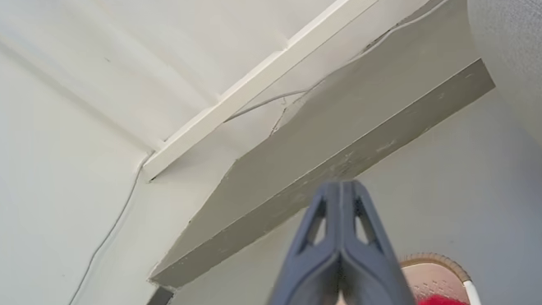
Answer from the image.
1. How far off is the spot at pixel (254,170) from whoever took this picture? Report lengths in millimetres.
Close to 957 millimetres.
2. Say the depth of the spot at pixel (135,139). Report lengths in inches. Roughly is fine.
Roughly 37 inches from the viewpoint.
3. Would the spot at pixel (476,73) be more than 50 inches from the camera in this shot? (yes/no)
No.
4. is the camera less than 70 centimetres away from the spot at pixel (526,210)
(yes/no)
Yes.
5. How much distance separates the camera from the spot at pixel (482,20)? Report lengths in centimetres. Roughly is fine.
Roughly 37 centimetres from the viewpoint.
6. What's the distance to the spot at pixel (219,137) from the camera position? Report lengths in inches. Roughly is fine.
It's 41 inches away.
